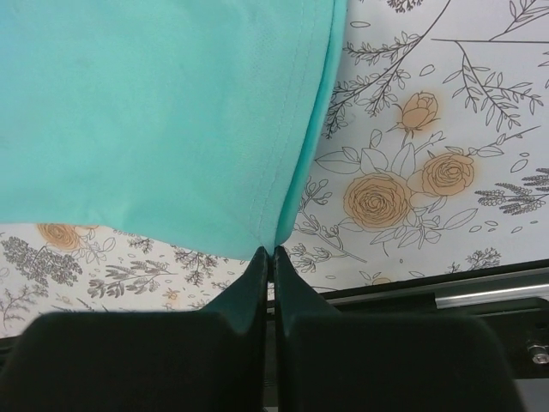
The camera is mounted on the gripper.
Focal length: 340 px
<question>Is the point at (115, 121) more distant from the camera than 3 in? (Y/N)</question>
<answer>Y</answer>
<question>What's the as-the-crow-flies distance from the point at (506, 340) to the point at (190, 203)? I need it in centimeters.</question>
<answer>~23.1 cm</answer>
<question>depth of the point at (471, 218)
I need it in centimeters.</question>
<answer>~19.4 cm</answer>
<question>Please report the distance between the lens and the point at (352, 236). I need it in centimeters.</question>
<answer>~21.9 cm</answer>
